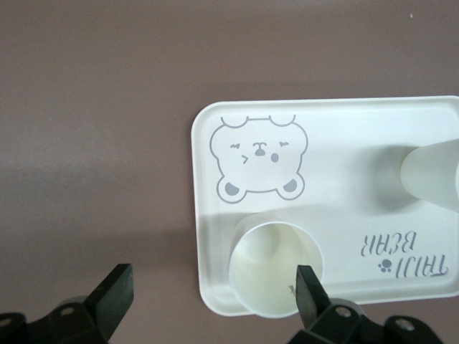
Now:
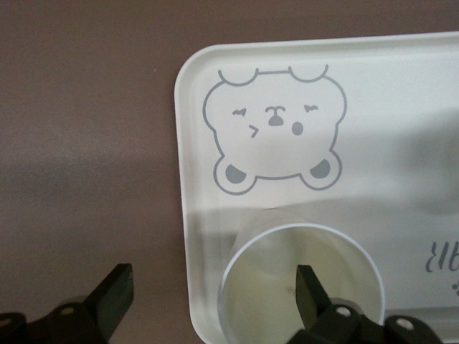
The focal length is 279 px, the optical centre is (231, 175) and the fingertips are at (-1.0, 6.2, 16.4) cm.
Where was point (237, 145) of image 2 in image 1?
[233, 168]
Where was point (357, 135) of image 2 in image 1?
[315, 162]
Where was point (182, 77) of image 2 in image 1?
[197, 122]
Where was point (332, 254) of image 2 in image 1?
[297, 243]
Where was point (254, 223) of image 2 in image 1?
[245, 223]
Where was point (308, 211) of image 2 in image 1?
[281, 214]
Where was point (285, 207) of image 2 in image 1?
[266, 212]
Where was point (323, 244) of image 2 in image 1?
[291, 237]
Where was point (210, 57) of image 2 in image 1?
[217, 109]
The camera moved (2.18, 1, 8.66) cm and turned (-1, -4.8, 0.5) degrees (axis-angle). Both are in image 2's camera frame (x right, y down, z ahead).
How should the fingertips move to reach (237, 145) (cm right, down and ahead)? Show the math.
Match in image 1: (233, 168)
Lens distortion: small
Without the rotation = (233, 168) rotated by (1, 4.8, -0.5) degrees = (256, 163)
Parallax in x = 256 − 237 = 19 px
Pixels from centre = 256 − 231 = 25 px
Depth = (focal length × move right − pixels from centre × move ahead) / parallax = (279 × 2.18 − 25 × 8.66) / 19 = (608.22 − 216.5) / 19 = 391.72 / 19 = 20.6 cm
Right of the camera = (x − centre x) × depth / focal length = (237 − 231) × 20.6 / 279 = 0.4 cm
Down from the camera = (y − centre y) × depth / focal length = (145 − 175) × 20.6 / 279 = -2.2 cm
Offset = (right, down, depth) − fingertips = (0.4, -2.2, 20.6) − (-1.0, 6.2, 16.4) = (1.4, -8.4, 4.2) cm
Would closing now pinch that exact spot? no
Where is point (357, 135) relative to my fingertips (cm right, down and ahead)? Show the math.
Match in image 1: (315, 162)
Lens distortion: small
Without the rotation = (315, 162) rotated by (1, 4.8, -0.5) degrees = (341, 156)
Parallax in y = 156 − 135 = 21 px
Pixels from centre = 156 − 175 = -19 px
Depth = (focal length × move down − pixels from centre × move ahead) / parallax = (279 × 1 − (-19) × 8.66) / 21 = (279 − (-164.54)) / 21 = 443.54 / 21 = 21.1 cm
Right of the camera = (x − centre x) × depth / focal length = (357 − 231) × 21.1 / 279 = 9.5 cm
Down from the camera = (y − centre y) × depth / focal length = (135 − 175) × 21.1 / 279 = -3.0 cm
Offset = (right, down, depth) − fingertips = (9.5, -3.0, 21.1) − (-1.0, 6.2, 16.4) = (10.5, -9.2, 4.7) cm
Would closing now pinch that exact spot? no
